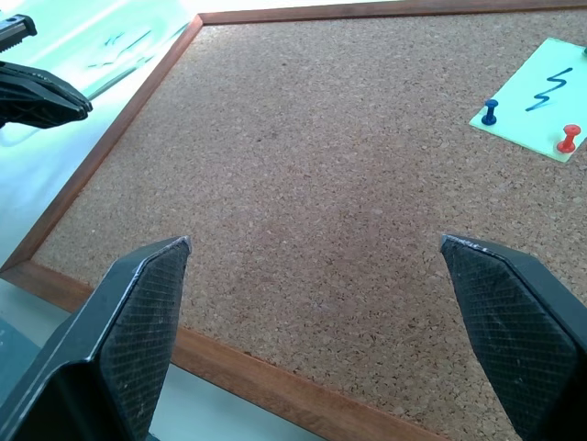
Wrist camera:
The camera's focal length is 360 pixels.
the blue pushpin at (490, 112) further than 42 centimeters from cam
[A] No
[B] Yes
A
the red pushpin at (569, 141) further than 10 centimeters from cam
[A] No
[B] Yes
B
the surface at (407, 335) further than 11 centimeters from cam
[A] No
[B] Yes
B
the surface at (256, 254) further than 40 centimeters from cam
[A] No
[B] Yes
A
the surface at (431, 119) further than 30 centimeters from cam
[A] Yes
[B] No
B
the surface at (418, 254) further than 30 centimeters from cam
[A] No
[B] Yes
A
